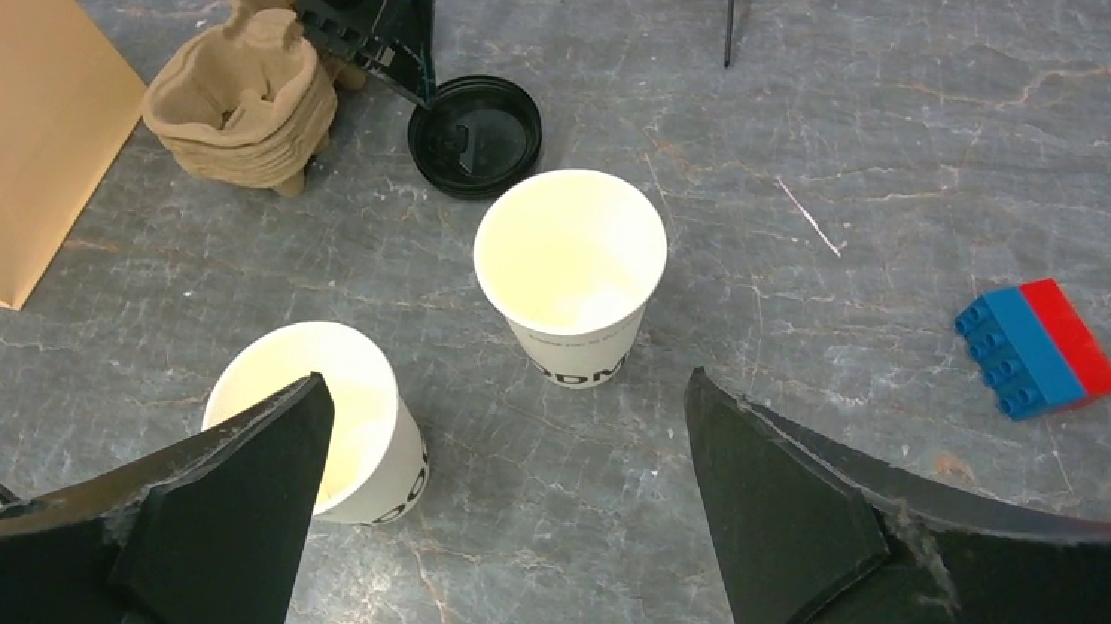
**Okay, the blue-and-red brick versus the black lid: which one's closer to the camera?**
The blue-and-red brick.

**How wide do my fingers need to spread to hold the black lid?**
9.2 cm.

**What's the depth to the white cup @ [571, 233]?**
32.0 cm.

